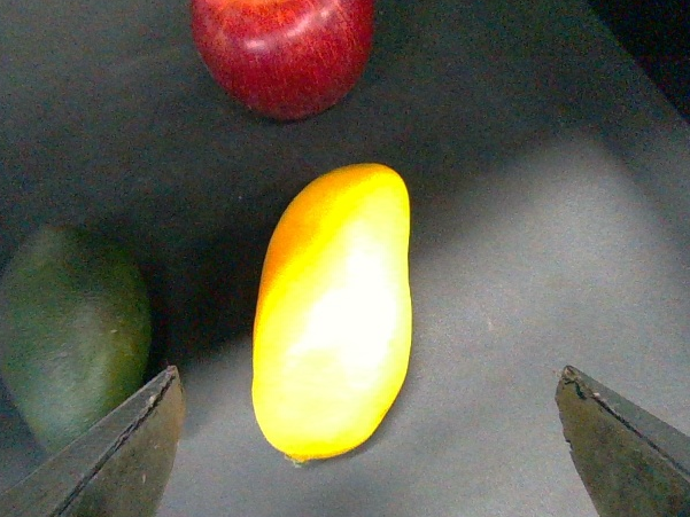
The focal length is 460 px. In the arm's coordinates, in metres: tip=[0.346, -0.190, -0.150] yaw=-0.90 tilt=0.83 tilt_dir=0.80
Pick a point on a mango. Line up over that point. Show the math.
Mango: at (333, 315)
Where the gripper would land: (368, 392)
Gap right in the picture ≈ -0.012 m
Gap up in the picture ≈ 0.026 m
Picture right, in the arm's axes = (cos(yaw), sin(yaw)) = (cos(-0.90), sin(-0.90)) = (0.622, -0.783)
Picture up, in the arm's axes = (-sin(yaw), cos(yaw)) = (0.783, 0.622)
Move = gap right × picture right + gap up × picture up = -0.012 × (0.622, -0.783) + 0.026 × (0.783, 0.622) = (0.013, 0.026) m
New position = tip + move = (0.346, -0.190) + (0.013, 0.026) = (0.359, -0.164) m
Length of the move = √(0.013² + 0.026²) = 0.029 m
Already lined up (within 0.02 m)? 0.029 ≥ 0.02, so no
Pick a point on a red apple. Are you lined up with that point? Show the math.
Red apple: at (284, 46)
Where the gripper would land: (368, 392)
Gap right in the picture ≈ -0.030 m
Gap up in the picture ≈ 0.127 m
Picture right, in the arm's axes = (cos(yaw), sin(yaw)) = (cos(-0.90), sin(-0.90)) = (0.622, -0.783)
Picture up, in the arm's axes = (-sin(yaw), cos(yaw)) = (0.783, 0.622)
Move = gap right × picture right + gap up × picture up = -0.030 × (0.622, -0.783) + 0.127 × (0.783, 0.622) = (0.081, 0.102) m
New position = tip + move = (0.346, -0.190) + (0.081, 0.102) = (0.427, -0.088) m
Length of the move = √(0.081² + 0.102²) = 0.130 m
Lined up (within 0.02 m)? 0.130 ≥ 0.02, so no
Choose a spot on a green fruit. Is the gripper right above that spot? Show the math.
Green fruit: at (70, 334)
Where the gripper would land: (368, 392)
Gap right in the picture ≈ -0.108 m
Gap up in the picture ≈ 0.019 m
Picture right, in the arm's axes = (cos(yaw), sin(yaw)) = (cos(-0.90), sin(-0.90)) = (0.622, -0.783)
Picture up, in the arm's axes = (-sin(yaw), cos(yaw)) = (0.783, 0.622)
Move = gap right × picture right + gap up × picture up = -0.108 × (0.622, -0.783) + 0.019 × (0.783, 0.622) = (-0.052, 0.096) m
New position = tip + move = (0.346, -0.190) + (-0.052, 0.096) = (0.294, -0.094) m
Length of the move = √((-0.052)² + 0.096²) = 0.109 m
Lined up (within 0.02 m)? 0.109 ≥ 0.02, so no
